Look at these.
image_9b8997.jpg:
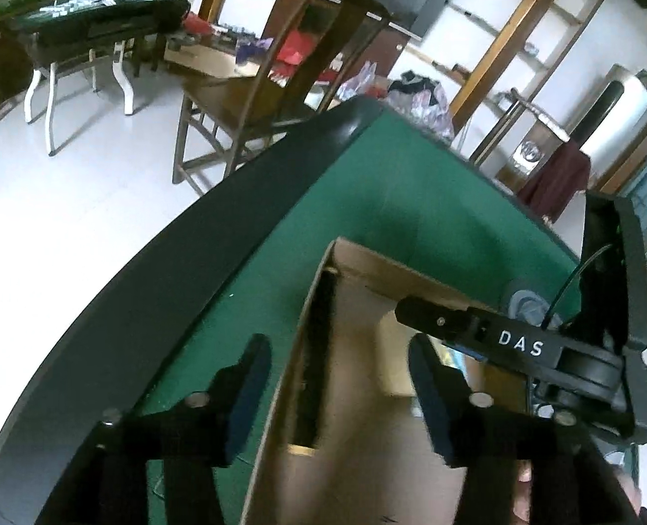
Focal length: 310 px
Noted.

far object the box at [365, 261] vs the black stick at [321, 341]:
The box.
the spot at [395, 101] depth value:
1.635 meters.
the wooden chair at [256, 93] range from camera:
0.720 meters.
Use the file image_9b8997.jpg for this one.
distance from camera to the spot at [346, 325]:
0.223 meters.
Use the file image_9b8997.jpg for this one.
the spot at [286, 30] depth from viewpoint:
0.574 meters.
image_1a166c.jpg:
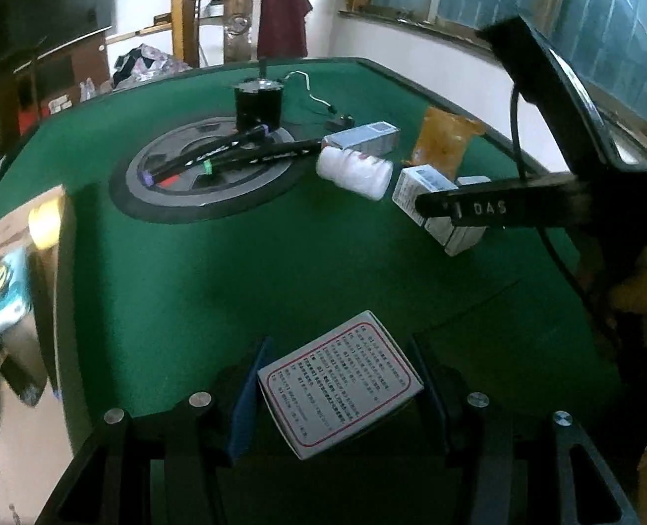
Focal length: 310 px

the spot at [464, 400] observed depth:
0.071 meters.
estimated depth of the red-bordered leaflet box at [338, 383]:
0.085 meters.
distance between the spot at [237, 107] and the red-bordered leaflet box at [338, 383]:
0.322 meters.
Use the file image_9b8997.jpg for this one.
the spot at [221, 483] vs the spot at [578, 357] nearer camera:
The spot at [578, 357].
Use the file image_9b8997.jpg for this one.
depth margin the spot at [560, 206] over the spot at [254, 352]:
0.913 meters.
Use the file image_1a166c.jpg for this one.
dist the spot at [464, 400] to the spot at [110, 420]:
0.100 meters.
